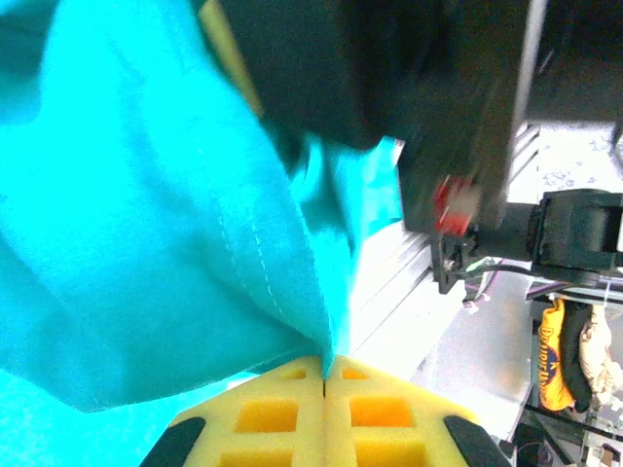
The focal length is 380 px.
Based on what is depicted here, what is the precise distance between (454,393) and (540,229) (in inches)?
8.93

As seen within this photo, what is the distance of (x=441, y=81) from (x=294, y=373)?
0.06 m

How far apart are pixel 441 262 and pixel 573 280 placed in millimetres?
120

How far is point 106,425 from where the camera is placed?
154 millimetres

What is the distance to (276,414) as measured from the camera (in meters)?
0.07

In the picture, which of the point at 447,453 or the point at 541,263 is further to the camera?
the point at 541,263

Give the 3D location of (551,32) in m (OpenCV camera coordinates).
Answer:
(0.043, -0.037, 0.069)

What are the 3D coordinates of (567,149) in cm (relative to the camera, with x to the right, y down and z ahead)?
(41.1, -13.9, 62.0)

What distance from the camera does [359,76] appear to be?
0.07m

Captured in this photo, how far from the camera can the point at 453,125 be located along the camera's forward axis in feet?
0.22

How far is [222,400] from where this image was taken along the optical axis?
69mm

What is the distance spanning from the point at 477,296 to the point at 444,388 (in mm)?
121

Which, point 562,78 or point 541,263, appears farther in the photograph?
point 541,263

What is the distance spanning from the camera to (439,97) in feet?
0.21

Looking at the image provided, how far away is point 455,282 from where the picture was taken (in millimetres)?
405

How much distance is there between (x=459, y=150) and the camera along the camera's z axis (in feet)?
0.23

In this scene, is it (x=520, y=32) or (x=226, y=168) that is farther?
(x=226, y=168)
